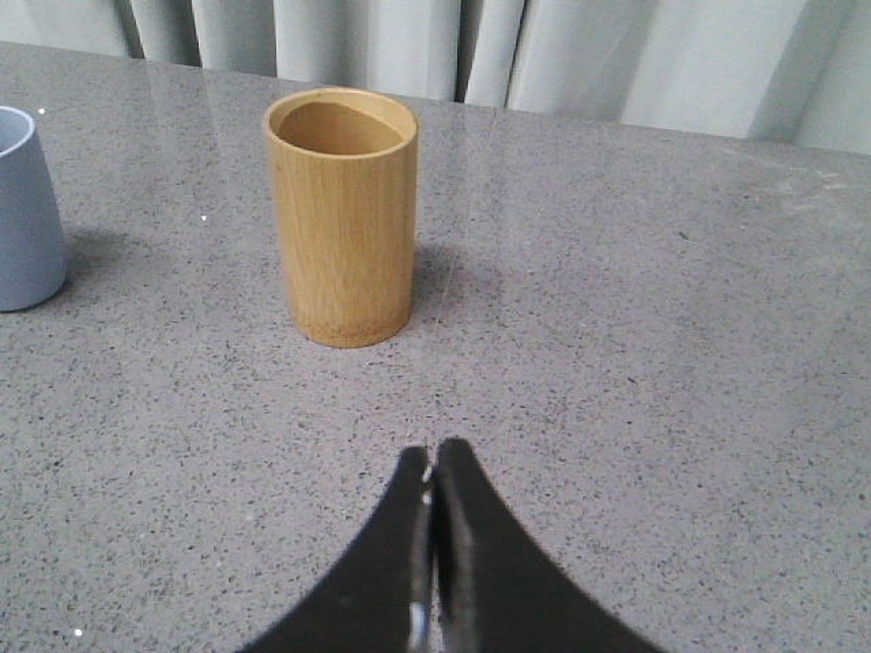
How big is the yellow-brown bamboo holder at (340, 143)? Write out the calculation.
True size ≈ 14.8 cm
Edges: (340, 89), (340, 346)
Apparent size = 346 − 89 = 257 px
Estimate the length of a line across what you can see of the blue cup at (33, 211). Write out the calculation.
True size ≈ 11.1 cm
Edges: (33, 120), (33, 304)
Apparent size = 304 − 120 = 184 px
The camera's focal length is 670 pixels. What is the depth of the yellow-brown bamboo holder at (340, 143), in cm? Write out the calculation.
Depth = focal length × true size / apparent size = 670 × 14.8 / 257 = 38.6 cm
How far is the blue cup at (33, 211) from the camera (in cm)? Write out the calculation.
Depth = focal length × true size / apparent size = 670 × 11.1 / 184 = 40.4 cm
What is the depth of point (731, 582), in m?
0.308
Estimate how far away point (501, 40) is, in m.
0.637
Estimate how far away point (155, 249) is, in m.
0.470
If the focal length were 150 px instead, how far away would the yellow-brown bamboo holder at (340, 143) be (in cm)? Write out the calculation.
Depth = focal length × true size / apparent size = 150 × 14.8 / 257 = 8.6 cm
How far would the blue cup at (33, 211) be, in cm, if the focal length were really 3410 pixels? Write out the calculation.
Depth = focal length × true size / apparent size = 3410 × 11.1 / 184 = 205.7 cm
